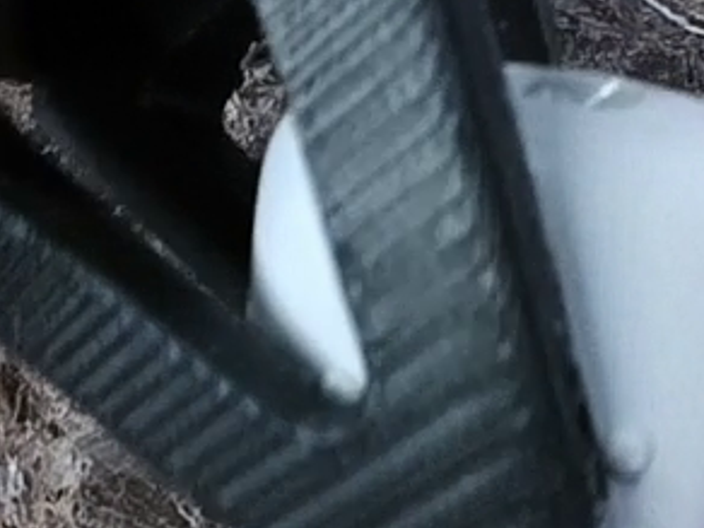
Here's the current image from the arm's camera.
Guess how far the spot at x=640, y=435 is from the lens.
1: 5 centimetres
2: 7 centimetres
1: 5 centimetres
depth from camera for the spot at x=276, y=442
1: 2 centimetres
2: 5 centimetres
2: 5 centimetres
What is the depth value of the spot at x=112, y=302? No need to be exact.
5 centimetres
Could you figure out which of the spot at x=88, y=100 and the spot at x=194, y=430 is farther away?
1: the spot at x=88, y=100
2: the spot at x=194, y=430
1: the spot at x=88, y=100
